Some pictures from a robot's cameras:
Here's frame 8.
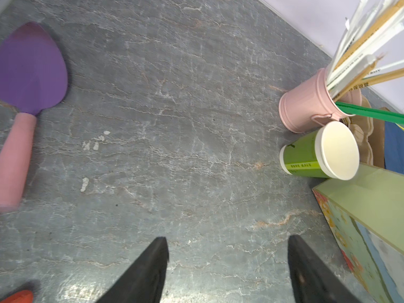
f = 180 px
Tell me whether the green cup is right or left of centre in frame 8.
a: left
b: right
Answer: b
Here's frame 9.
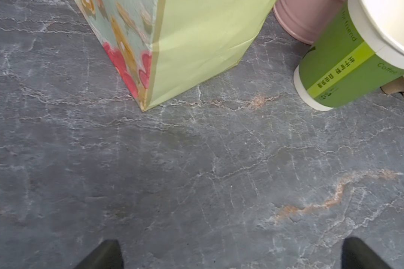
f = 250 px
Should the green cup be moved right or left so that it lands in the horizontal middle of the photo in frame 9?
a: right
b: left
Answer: b
